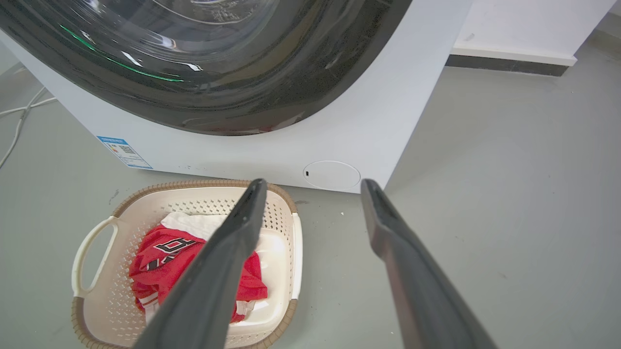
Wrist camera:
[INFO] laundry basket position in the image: (117, 291)
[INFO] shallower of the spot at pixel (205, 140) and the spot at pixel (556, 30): The spot at pixel (205, 140).
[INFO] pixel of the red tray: Red tray not found.
